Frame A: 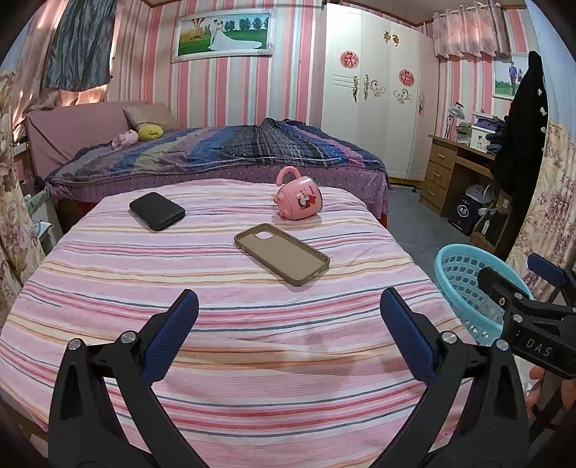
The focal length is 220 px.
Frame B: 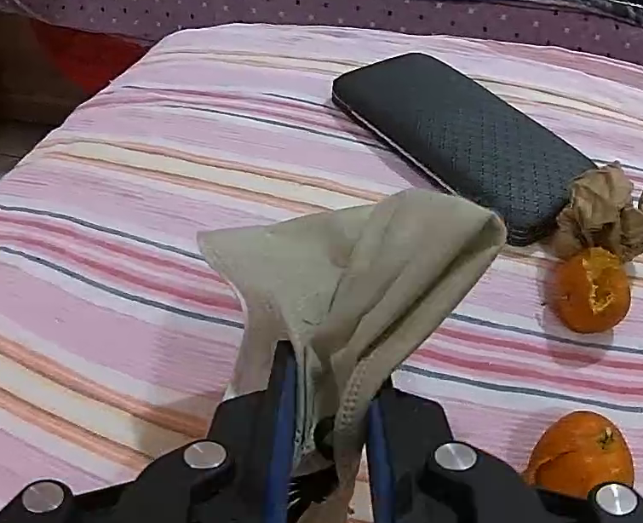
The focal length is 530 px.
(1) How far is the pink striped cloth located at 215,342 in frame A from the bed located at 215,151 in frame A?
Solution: I'd say 95.0 centimeters.
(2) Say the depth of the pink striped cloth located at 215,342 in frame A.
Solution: 19.1 centimeters from the camera.
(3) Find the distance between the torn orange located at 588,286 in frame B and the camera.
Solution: Looks like 18.2 centimeters.
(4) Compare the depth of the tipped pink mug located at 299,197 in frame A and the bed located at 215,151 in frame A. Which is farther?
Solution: The bed, I'd say.
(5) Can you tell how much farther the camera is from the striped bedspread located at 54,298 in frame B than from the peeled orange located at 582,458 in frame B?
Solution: About 6.4 centimeters further away.
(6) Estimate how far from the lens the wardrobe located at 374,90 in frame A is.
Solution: Roughly 199.2 centimeters.
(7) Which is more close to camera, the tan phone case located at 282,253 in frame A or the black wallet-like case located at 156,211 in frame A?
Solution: The tan phone case is closer.
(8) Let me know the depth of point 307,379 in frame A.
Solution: About 16.7 centimeters.
